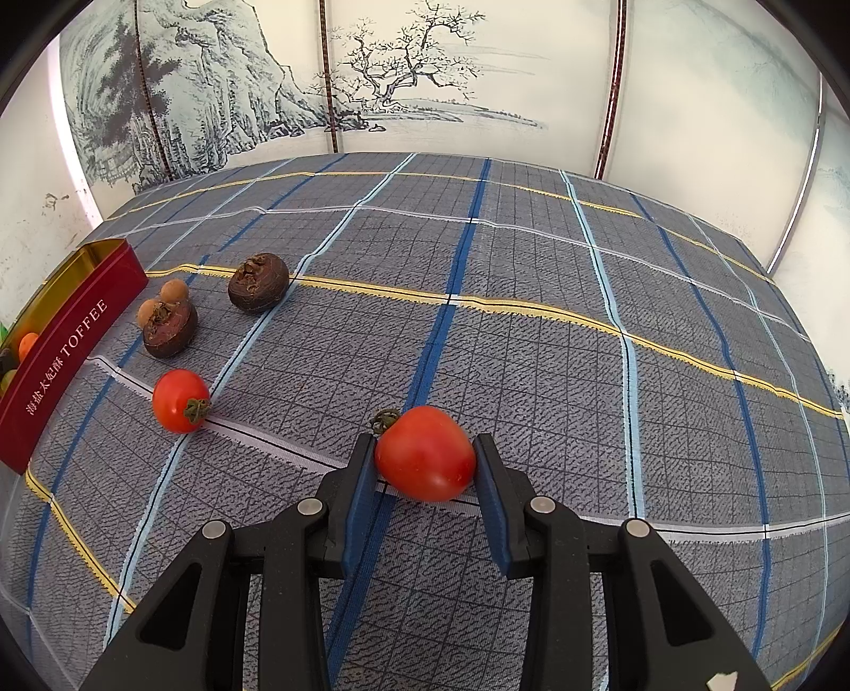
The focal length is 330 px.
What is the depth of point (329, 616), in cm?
8.5
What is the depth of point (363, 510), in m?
0.085
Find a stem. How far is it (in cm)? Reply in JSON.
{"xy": [383, 420], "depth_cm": 12.1}
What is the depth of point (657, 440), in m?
0.125
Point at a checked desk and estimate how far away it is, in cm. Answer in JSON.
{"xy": [584, 329], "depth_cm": 17.2}
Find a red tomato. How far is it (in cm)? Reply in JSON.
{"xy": [425, 453], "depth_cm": 10.0}
